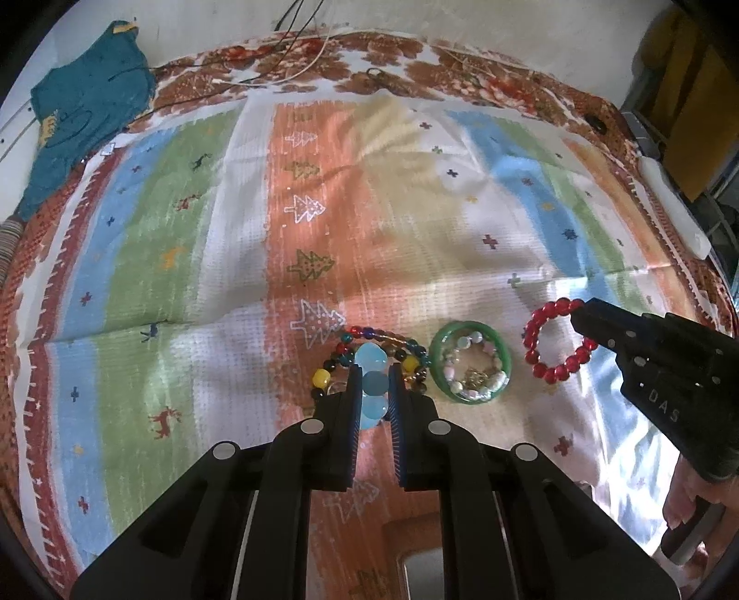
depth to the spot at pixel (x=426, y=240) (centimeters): 27.6
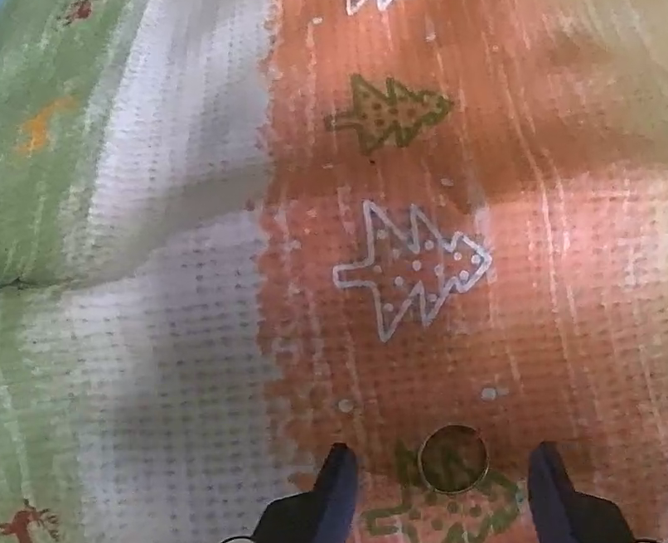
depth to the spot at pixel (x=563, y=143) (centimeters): 14.6
